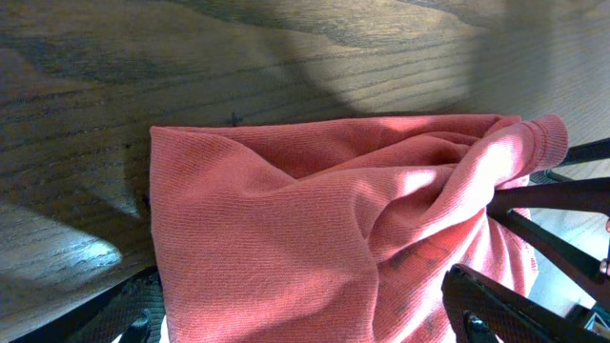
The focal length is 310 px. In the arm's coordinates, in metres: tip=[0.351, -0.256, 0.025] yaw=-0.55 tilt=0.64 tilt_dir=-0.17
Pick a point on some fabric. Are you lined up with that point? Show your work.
Fabric: at (318, 215)
Where the gripper would land if it went straight down: (303, 281)
Error right in the picture ≈ 0.009 m
Error up in the picture ≈ 0.018 m
Picture right, in the arm's axes = (cos(yaw), sin(yaw)) = (cos(-0.55), sin(-0.55)) = (0.853, -0.523)
Picture up, in the arm's axes = (-sin(yaw), cos(yaw)) = (0.523, 0.853)
Move = error right · picture right + error up · picture up = 0.009 · (0.853, -0.523) + 0.018 · (0.523, 0.853) = (0.017, 0.011) m
Target = tip + move = (0.351, -0.256) + (0.017, 0.011) = (0.368, -0.245) m
Length of the move = √(0.017² + 0.011²) = 0.02025 m
Lined up (within 0.02 m)? 0.02025 ≥ 0.02, so no
